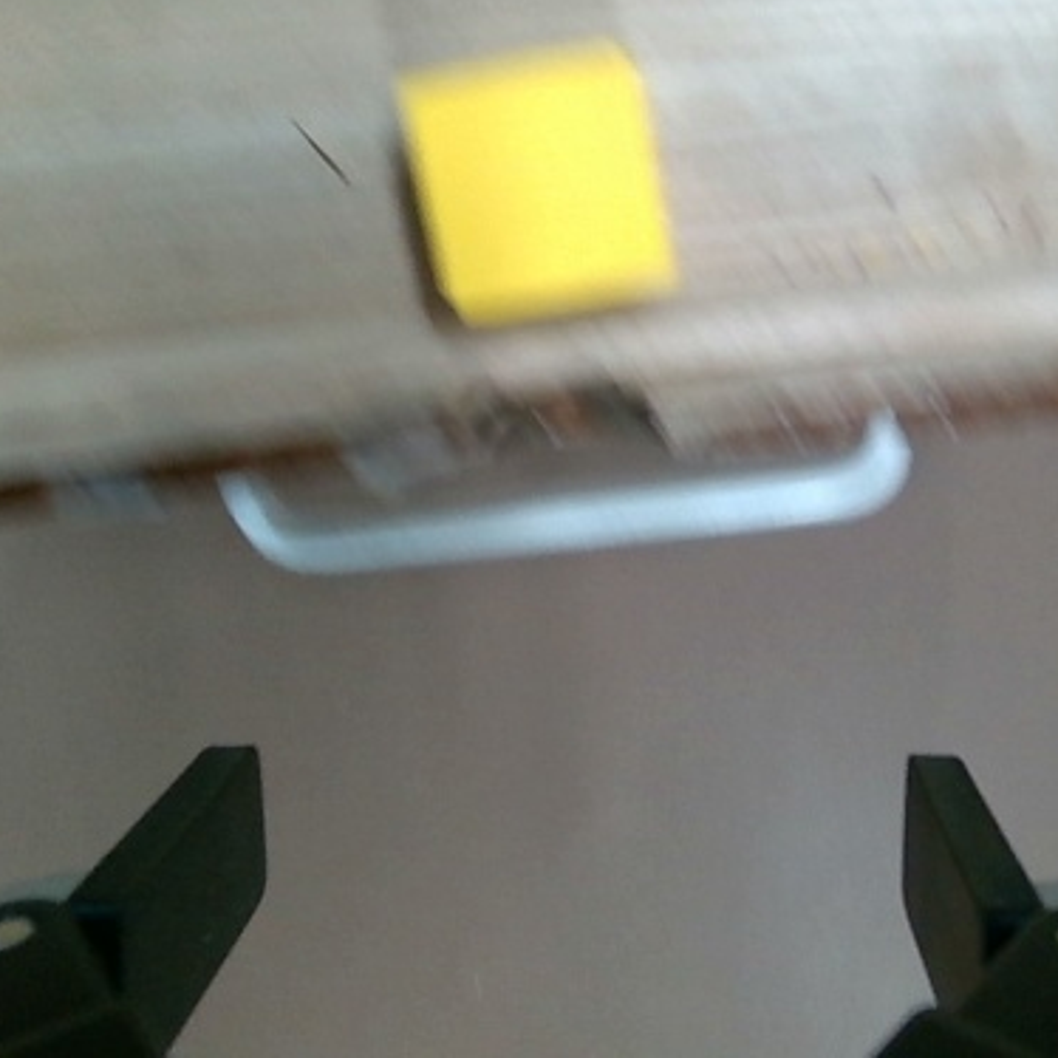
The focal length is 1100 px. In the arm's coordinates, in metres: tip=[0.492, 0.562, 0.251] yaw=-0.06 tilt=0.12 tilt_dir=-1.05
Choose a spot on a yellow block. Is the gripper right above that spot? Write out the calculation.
Yellow block: pixel (530, 145)
Where the gripper would land: (587, 526)
Gap right in the picture ~ -0.010 m
Gap up in the picture ~ 0.093 m
Picture right, in the arm's axes = (cos(yaw), sin(yaw)) = (cos(-0.06), sin(-0.06)) = (0.998, -0.060)
Picture up, in the arm's axes = (-sin(yaw), cos(yaw)) = (0.060, 0.998)
Move = gap right * picture right + gap up * picture up = -0.010 * (0.998, -0.060) + 0.093 * (0.060, 0.998) = (-0.004, 0.093) m
New position = tip + move = (0.492, 0.562) + (-0.004, 0.093) = (0.488, 0.655) m
Distance to move = sqrt((-0.004)**2 + 0.093**2) = 0.093 m
Lined up (within 0.02 m)? 0.093 >= 0.02, so no
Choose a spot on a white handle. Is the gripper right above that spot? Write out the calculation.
White handle: pixel (838, 490)
Where the gripper would land: (587, 526)
Gap right in the picture ~ 0.064 m
Gap up in the picture ~ 0.007 m
Picture right, in the arm's axes = (cos(yaw), sin(yaw)) = (cos(-0.06), sin(-0.06)) = (0.998, -0.060)
Picture up, in the arm's axes = (-sin(yaw), cos(yaw)) = (0.060, 0.998)
Move = gap right * picture right + gap up * picture up = 0.064 * (0.998, -0.060) + 0.007 * (0.060, 0.998) = (0.064, 0.003) m
New position = tip + move = (0.492, 0.562) + (0.064, 0.003) = (0.556, 0.565) m
Distance to move = sqrt(0.064**2 + 0.003**2) = 0.064 m
Lined up (within 0.02 m)? 0.064 >= 0.02, so no
